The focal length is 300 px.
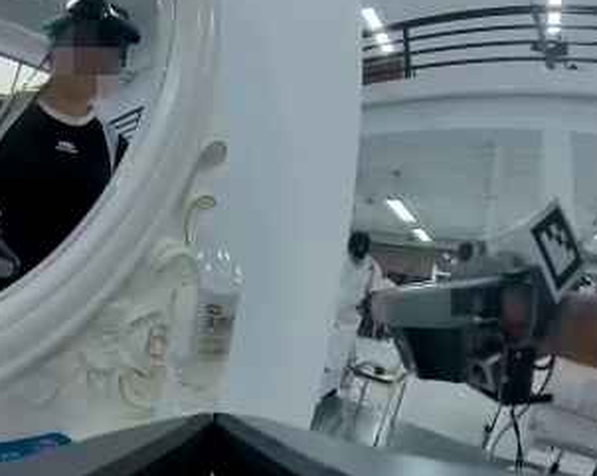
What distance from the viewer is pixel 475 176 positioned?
3.36m

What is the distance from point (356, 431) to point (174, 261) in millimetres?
2304

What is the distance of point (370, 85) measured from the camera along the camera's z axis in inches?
107.40

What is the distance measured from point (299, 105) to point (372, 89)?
8.219ft

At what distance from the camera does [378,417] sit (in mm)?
2247

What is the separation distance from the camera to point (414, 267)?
4.32 m

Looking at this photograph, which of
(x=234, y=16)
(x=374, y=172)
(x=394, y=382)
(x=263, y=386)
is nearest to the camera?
(x=234, y=16)

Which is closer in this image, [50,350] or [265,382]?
[50,350]

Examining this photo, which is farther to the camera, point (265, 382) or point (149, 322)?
point (265, 382)

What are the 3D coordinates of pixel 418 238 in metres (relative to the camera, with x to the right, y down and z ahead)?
(1.676, -0.016, 4.295)

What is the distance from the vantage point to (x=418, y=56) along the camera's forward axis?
2846 mm

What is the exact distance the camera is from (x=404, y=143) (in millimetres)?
2917

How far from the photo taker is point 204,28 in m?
0.29

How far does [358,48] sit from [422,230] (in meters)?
3.60

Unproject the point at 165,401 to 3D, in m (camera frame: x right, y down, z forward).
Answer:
(-0.121, 0.159, 0.240)

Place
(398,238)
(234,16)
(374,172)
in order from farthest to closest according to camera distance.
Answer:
(398,238) → (374,172) → (234,16)

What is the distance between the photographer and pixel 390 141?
2.92 metres

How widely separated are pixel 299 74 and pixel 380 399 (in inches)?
94.17

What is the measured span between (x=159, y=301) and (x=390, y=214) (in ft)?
13.24

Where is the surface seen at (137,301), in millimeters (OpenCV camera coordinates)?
(-151, 60, 251)

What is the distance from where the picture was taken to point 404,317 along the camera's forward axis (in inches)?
8.49

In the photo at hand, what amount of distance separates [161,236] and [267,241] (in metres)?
0.25
